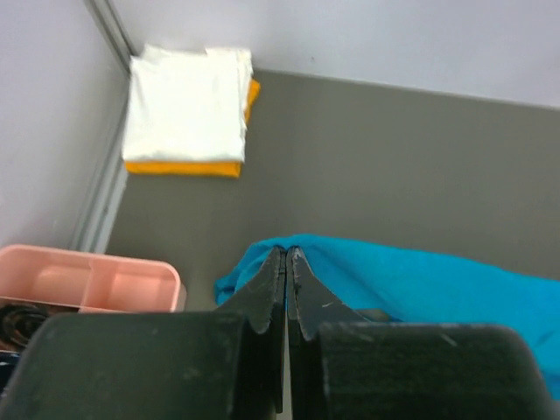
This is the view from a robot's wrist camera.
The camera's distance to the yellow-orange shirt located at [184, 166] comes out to 53.9 centimetres.
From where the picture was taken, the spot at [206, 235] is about 52.6 centimetres away.
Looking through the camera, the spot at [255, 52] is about 60.8 centimetres away.
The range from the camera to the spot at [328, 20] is 53.0 centimetres.
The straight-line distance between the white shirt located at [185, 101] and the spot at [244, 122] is 9.8 centimetres.
